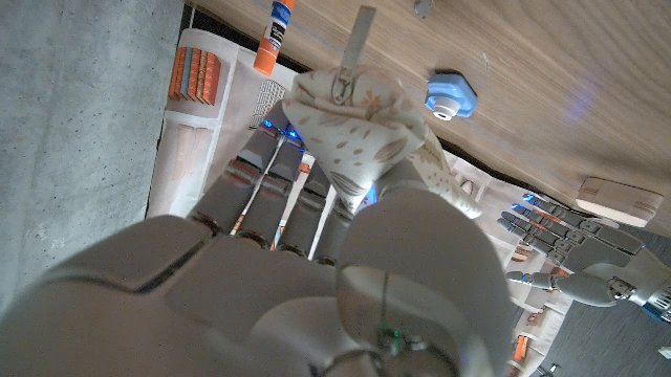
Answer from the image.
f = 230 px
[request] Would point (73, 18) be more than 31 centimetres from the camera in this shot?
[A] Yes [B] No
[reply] [A] Yes
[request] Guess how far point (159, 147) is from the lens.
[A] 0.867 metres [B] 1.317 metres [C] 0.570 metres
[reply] [C] 0.570 metres
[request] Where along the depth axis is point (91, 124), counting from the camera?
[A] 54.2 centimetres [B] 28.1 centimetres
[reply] [A] 54.2 centimetres
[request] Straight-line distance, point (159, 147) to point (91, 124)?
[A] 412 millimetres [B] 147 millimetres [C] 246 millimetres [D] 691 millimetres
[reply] [B] 147 millimetres
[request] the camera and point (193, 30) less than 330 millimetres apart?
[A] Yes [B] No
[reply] [B] No
